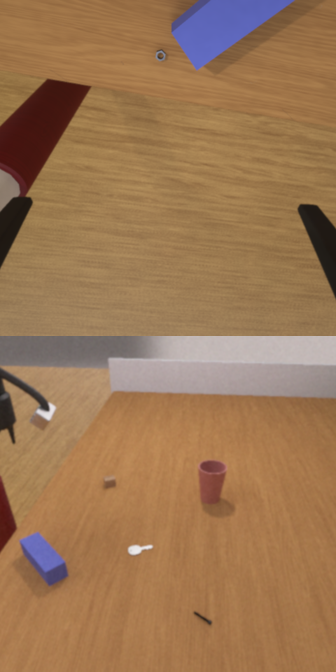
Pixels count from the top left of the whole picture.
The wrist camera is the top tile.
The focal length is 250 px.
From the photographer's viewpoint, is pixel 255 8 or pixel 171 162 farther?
pixel 171 162

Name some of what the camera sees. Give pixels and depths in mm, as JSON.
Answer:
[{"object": "nut", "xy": [159, 58], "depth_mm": 267}, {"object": "block", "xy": [220, 25], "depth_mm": 216}]

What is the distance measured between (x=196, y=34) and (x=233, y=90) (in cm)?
9.2

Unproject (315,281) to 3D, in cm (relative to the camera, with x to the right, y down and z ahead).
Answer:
(129.1, 99.4, 220.5)

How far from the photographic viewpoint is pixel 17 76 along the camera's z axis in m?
1.062

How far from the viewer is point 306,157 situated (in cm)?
132.4

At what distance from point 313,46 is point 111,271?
219.0cm

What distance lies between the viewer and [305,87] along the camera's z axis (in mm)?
290

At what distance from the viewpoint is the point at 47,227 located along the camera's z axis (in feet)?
5.674

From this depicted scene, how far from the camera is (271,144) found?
1274 millimetres

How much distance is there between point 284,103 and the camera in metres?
0.302

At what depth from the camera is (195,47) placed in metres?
0.227

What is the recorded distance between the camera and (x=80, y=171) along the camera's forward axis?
4.601 feet

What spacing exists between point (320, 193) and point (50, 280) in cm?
223.1

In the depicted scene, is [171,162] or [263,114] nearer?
[263,114]

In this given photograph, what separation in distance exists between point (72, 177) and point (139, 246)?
2.476ft

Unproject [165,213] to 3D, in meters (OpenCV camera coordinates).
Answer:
(-0.022, 0.296, 1.629)
